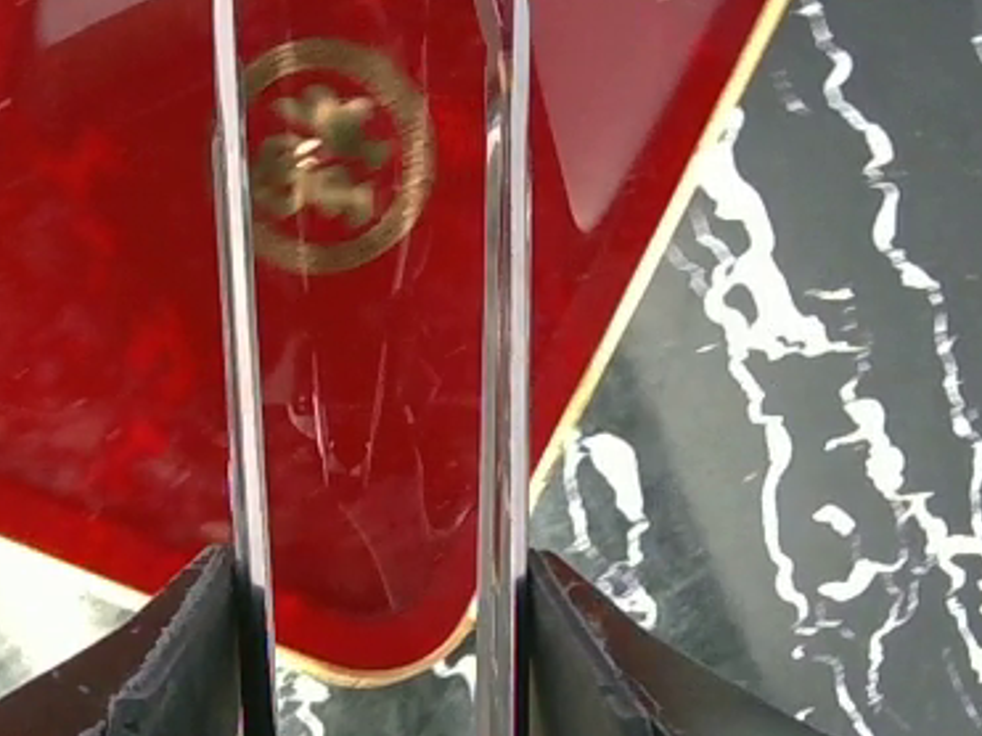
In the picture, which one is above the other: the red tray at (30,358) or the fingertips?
The red tray at (30,358) appears above the fingertips in the picture.

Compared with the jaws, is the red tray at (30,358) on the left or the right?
Left, as far as I can tell.

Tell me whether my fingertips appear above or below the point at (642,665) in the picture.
In the picture, the fingertips are above the point at (642,665).

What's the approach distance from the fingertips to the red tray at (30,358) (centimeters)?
10.5 centimeters from the fingertips.

